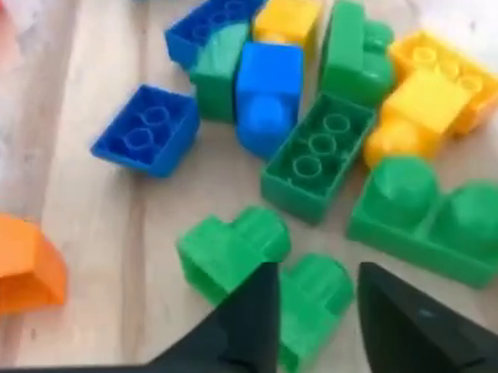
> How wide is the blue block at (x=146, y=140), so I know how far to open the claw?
3.7 centimetres.
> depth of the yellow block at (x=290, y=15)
23.9 centimetres.
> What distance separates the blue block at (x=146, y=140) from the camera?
20.2 centimetres.
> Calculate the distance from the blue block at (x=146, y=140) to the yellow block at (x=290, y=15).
10.9 centimetres.
